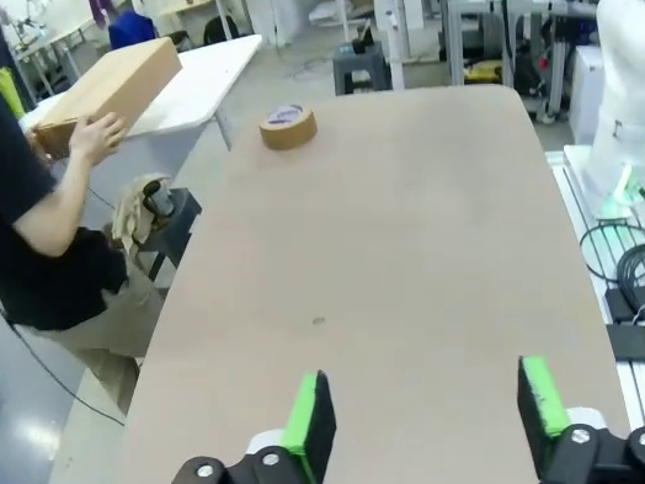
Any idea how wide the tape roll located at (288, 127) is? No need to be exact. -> 11 cm
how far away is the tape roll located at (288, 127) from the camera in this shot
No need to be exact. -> 79 cm
